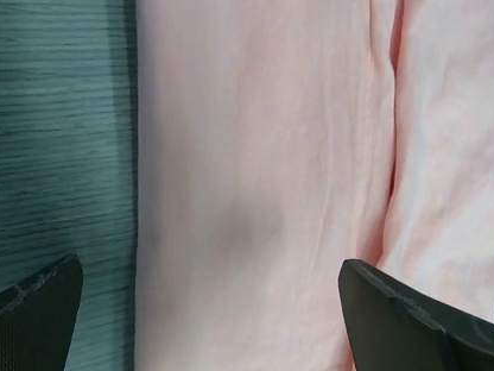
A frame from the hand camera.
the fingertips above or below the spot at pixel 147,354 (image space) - Above.
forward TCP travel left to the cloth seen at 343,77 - 3.1 inches.
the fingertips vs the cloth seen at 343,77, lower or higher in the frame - Lower.
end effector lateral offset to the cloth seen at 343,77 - Right: 2.1 inches.
